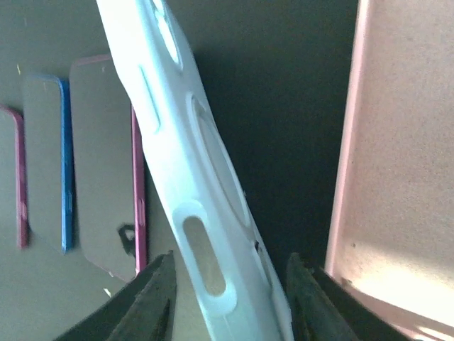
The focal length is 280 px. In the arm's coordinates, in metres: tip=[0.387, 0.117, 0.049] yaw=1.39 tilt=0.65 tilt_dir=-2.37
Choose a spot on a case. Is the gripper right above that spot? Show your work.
Case: pixel (206, 214)
Spot straight below the gripper: (232, 268)
Offset right in the picture ≈ -0.001 m
Offset up in the picture ≈ 0.022 m
Picture right, in the arm's axes = (cos(yaw), sin(yaw)) = (cos(1.39), sin(1.39)) = (0.180, 0.984)
Picture up, in the arm's axes = (-sin(yaw), cos(yaw)) = (-0.984, 0.180)
Move = offset right × picture right + offset up × picture up = -0.001 × (0.180, 0.984) + 0.022 × (-0.984, 0.180) = (-0.022, 0.003) m
Goal = tip + move = (0.387, 0.117) + (-0.022, 0.003) = (0.365, 0.120) m
Distance to move = √((-0.022)² + 0.003²) = 0.022 m
Lined up (within 0.02 m)? 0.022 ≥ 0.02, so no
